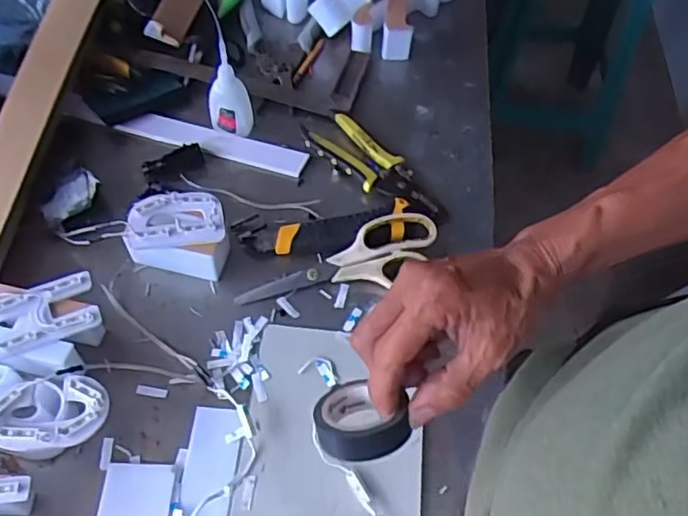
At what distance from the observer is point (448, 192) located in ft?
2.090

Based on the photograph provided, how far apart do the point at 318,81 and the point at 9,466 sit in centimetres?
49.3

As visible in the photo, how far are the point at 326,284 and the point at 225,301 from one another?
9.2cm

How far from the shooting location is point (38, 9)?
0.758 m

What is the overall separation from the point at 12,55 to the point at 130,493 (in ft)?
1.671

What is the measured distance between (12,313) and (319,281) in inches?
9.88

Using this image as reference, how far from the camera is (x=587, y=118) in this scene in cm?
184.1

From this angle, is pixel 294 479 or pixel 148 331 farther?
pixel 148 331

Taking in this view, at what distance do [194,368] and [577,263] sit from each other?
309 millimetres

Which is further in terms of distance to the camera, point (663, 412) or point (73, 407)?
point (73, 407)

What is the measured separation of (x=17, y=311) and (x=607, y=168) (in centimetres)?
184.3

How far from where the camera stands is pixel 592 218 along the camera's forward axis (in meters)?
0.389

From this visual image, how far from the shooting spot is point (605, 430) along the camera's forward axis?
0.275 m

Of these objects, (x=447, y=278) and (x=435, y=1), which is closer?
(x=447, y=278)

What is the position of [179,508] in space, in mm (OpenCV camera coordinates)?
(-120, 183, 460)

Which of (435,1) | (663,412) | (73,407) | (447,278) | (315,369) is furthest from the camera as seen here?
(435,1)

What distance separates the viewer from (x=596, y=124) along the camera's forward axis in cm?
188.2

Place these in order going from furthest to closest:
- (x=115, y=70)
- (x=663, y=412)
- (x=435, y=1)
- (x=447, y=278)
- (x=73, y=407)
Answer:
(x=435, y=1) → (x=115, y=70) → (x=73, y=407) → (x=447, y=278) → (x=663, y=412)

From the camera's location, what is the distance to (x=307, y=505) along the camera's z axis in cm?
46.6

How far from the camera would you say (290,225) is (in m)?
0.585

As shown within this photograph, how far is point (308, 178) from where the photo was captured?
64.4 cm

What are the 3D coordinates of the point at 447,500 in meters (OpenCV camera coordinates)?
(0.077, 0.181, 0.472)

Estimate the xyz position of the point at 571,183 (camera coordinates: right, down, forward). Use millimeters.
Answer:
(665, -219, 1846)
